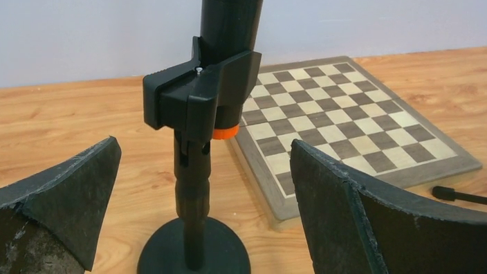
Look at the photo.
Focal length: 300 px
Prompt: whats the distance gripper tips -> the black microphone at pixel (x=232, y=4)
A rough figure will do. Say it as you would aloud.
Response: eight centimetres

